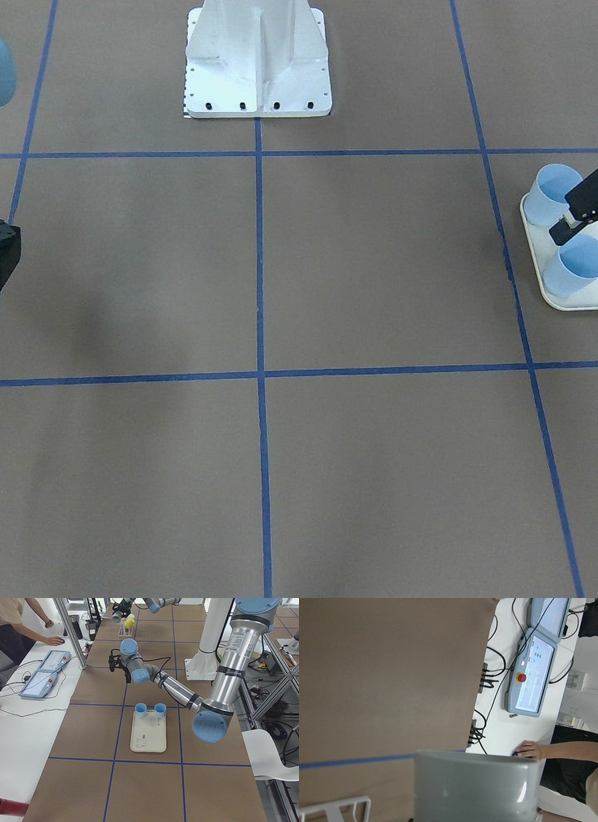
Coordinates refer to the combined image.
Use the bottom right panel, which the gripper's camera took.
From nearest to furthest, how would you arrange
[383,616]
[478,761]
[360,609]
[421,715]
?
[478,761] → [360,609] → [383,616] → [421,715]

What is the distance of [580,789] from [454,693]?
0.952 metres

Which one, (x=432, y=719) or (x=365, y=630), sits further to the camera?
(x=432, y=719)

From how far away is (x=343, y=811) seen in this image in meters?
0.377

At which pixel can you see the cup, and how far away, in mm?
(476, 785), 125 mm

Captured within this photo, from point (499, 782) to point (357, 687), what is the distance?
29.1 centimetres

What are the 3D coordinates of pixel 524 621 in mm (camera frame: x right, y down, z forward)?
(255, -296, 726)

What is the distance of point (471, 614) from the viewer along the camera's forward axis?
17.98 inches

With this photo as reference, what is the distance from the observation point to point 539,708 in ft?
2.812

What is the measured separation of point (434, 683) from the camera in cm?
43.8

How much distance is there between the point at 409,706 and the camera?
0.414 m

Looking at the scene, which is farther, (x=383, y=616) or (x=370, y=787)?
(x=370, y=787)

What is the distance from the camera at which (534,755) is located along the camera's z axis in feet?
2.908

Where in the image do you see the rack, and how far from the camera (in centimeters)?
(337, 810), 34.9 centimeters

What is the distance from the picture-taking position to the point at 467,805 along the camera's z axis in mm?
142

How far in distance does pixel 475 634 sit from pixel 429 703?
0.184m

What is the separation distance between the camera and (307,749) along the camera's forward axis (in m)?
0.325

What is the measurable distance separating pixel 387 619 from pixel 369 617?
3.0 cm

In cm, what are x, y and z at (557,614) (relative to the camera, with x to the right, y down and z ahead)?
(39.9, -35.2, 79.5)
